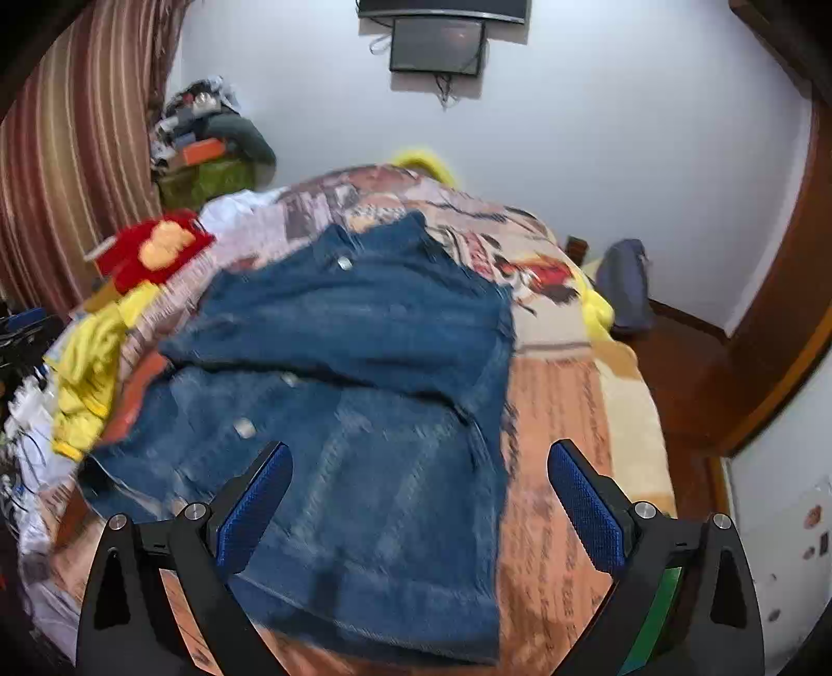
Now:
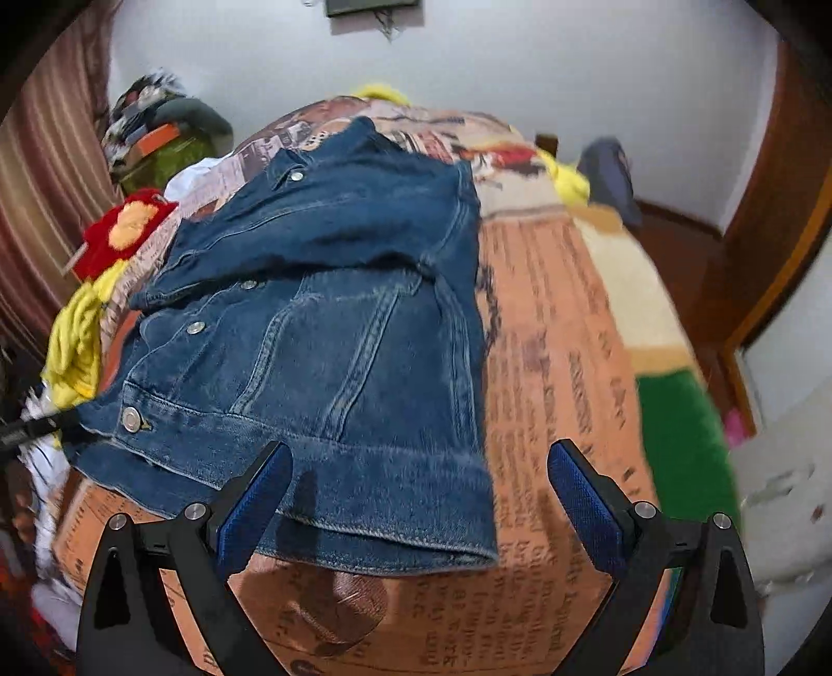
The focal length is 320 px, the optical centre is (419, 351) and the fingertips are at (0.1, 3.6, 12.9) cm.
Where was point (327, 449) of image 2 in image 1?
[380, 582]
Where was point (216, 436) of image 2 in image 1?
[280, 555]
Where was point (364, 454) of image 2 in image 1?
[411, 590]
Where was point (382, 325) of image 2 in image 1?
[424, 469]
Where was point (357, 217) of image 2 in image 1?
[405, 340]
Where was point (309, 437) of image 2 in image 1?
[364, 568]
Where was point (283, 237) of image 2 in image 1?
[331, 343]
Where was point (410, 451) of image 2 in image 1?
[446, 591]
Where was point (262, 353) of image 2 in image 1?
[319, 479]
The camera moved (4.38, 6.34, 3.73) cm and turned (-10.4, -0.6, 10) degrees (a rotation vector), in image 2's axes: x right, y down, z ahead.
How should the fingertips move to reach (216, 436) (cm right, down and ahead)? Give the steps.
In image 1: (280, 555)
Lens distortion: too large to triangulate
Estimated depth ≈ 13.6 cm
Right of the camera ≈ -10.4 cm
Down from the camera ≈ 4.3 cm
Offset = (right, down, depth) - fingertips = (-10.4, 4.3, 13.6) - (0.1, 3.6, 12.9) = (-10.5, 0.7, 0.7) cm
Would the fingertips close on that exact spot? no
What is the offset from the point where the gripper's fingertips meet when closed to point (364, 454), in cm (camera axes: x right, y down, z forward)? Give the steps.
In image 1: (411, 590)
Lens distortion: too large to triangulate
Estimated depth ≈ 13.9 cm
Right of the camera ≈ -2.5 cm
Down from the camera ≈ 4.7 cm
Offset = (right, down, depth) - fingertips = (-2.5, 4.7, 13.9) - (0.1, 3.6, 12.9) = (-2.6, 1.1, 1.0) cm
Would the fingertips close on that exact spot? maybe
